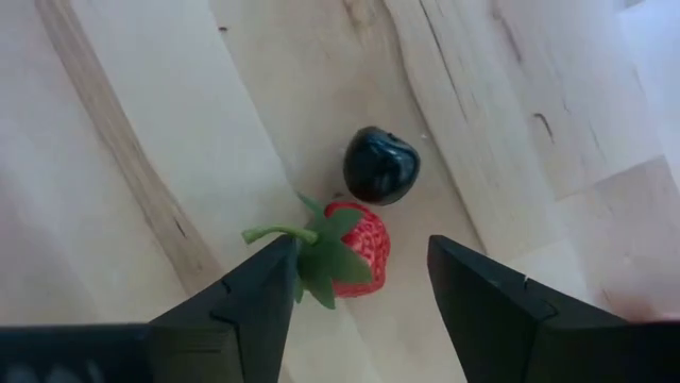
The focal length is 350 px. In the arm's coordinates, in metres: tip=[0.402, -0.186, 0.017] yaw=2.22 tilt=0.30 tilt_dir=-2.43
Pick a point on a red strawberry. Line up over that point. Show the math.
Red strawberry: pixel (356, 247)
Going straight down, the gripper lands at: (371, 249)
Gap right in the image ≈ -0.004 m
Gap up in the image ≈ 0.001 m
Image right, in the arm's axes = (cos(yaw), sin(yaw)) = (cos(2.22), sin(2.22)) = (-0.605, 0.797)
Image up, in the arm's axes = (-sin(yaw), cos(yaw)) = (-0.797, -0.605)
Move = gap right × image right + gap up × image up = -0.004 × (-0.605, 0.797) + 0.001 × (-0.797, -0.605) = (0.002, -0.004) m
Goal = tip + move = (0.402, -0.186) + (0.002, -0.004) = (0.404, -0.190) m
Length of the move = √(0.002² + (-0.004)²) = 0.004 m
Lined up to begin with (within 0.02 m)? 0.004 < 0.02, so yes
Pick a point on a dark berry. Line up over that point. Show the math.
Dark berry: pixel (381, 165)
Going straight down, the gripper lands at: (371, 249)
Gap right in the image ≈ 0.003 m
Gap up in the image ≈ 0.027 m
Image right, in the arm's axes = (cos(yaw), sin(yaw)) = (cos(2.22), sin(2.22)) = (-0.605, 0.797)
Image up, in the arm's axes = (-sin(yaw), cos(yaw)) = (-0.797, -0.605)
Move = gap right × image right + gap up × image up = 0.003 × (-0.605, 0.797) + 0.027 × (-0.797, -0.605) = (-0.023, -0.014) m
Goal = tip + move = (0.402, -0.186) + (-0.023, -0.014) = (0.379, -0.200) m
Length of the move = √((-0.023)² + (-0.014)²) = 0.027 m
Lined up to begin with (within 0.02 m)? 0.027 ≥ 0.02, so no
